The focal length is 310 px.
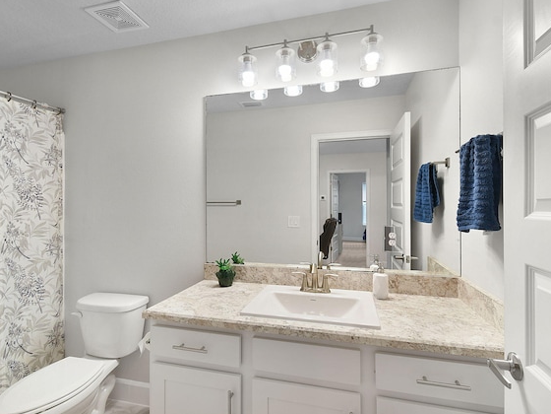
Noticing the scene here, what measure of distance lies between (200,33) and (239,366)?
1.89 meters

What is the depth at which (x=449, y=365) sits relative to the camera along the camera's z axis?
1085mm

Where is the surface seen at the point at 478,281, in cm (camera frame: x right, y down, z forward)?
(89, 32, 139)

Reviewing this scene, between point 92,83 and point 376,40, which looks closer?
point 376,40

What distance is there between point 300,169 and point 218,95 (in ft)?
2.27

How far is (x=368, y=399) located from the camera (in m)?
1.16

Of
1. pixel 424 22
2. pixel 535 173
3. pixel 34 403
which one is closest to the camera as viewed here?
pixel 535 173

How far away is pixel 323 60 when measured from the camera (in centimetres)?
170

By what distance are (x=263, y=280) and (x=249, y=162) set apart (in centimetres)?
72

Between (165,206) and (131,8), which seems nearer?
(131,8)

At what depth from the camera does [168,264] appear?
6.71ft

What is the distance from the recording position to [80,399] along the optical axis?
1.51 meters

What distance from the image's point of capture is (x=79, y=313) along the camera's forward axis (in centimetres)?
195

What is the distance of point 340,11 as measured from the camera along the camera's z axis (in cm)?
174

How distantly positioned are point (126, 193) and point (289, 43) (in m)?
1.43

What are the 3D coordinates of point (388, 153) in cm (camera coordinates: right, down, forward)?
(61, -29, 170)

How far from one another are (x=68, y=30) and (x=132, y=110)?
57 centimetres

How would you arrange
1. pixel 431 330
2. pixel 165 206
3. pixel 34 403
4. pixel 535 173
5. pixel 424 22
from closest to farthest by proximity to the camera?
pixel 535 173 < pixel 431 330 < pixel 34 403 < pixel 424 22 < pixel 165 206

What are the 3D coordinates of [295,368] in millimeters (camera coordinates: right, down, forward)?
(77, 625, 1215)

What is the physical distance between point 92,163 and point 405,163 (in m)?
2.06

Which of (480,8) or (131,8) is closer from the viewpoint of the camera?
(480,8)

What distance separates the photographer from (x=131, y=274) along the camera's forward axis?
6.95 ft

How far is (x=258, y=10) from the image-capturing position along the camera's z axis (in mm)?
1724
